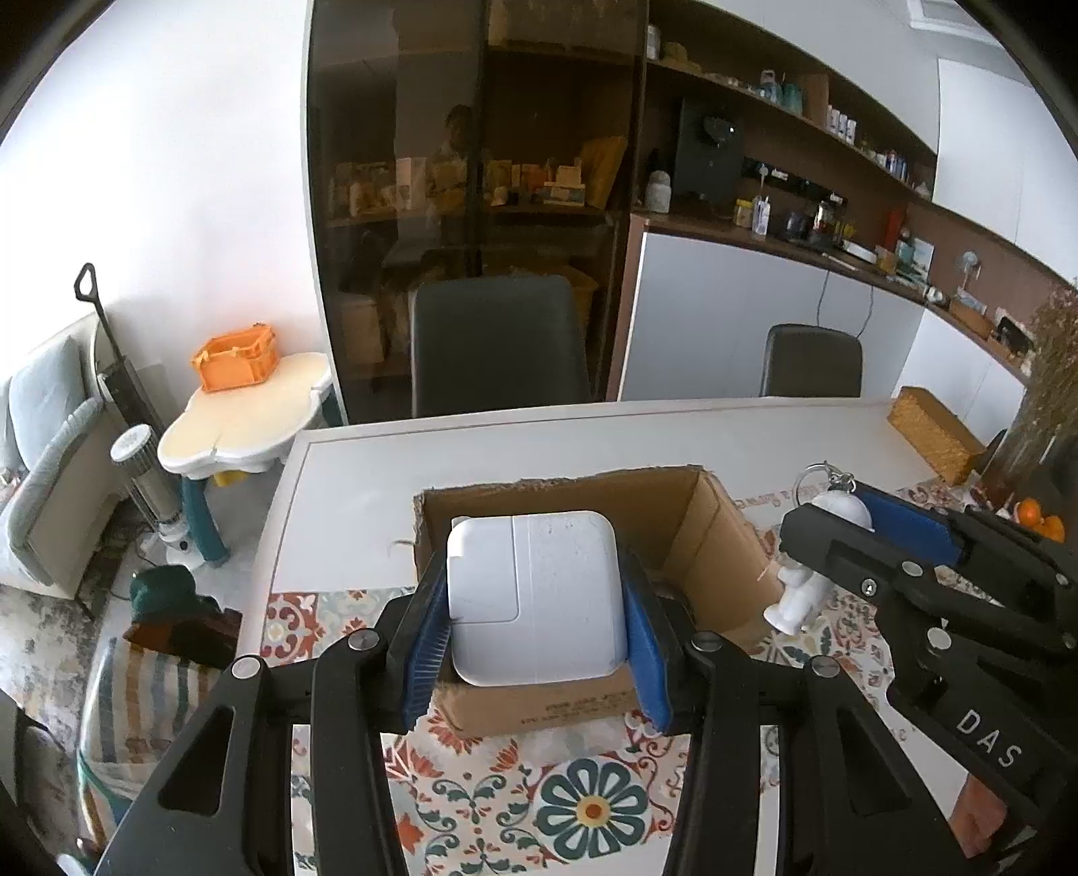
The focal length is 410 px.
greater camera distance (the cardboard box at (694, 542), the white charger at (537, 612)): the cardboard box
